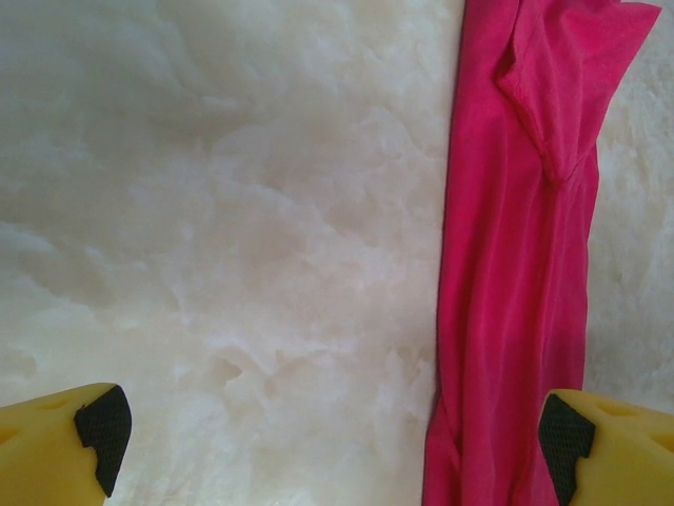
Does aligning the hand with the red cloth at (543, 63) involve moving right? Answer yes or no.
yes

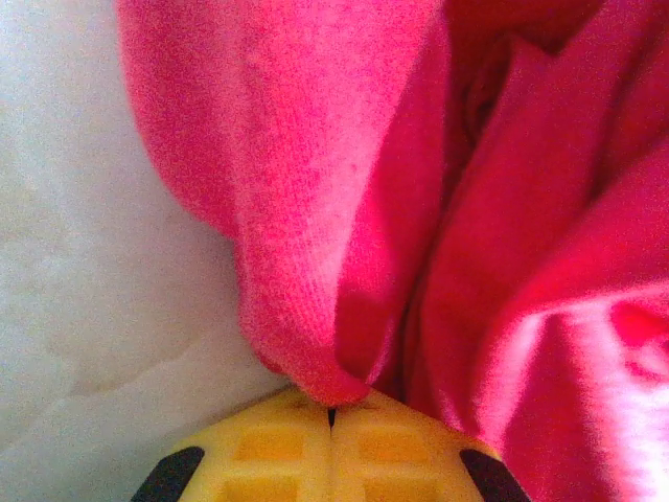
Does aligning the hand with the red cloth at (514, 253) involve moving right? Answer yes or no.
yes

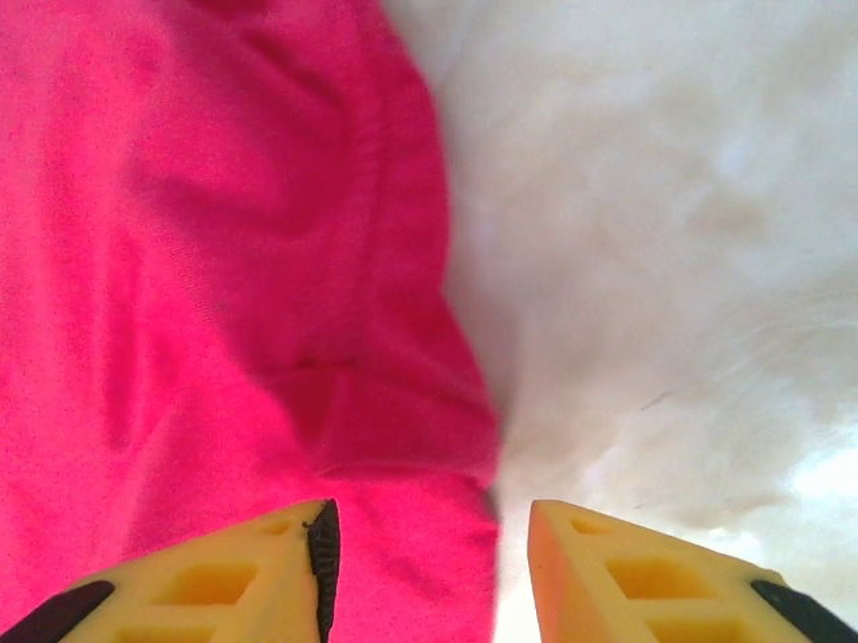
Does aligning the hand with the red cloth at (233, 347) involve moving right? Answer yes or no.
no

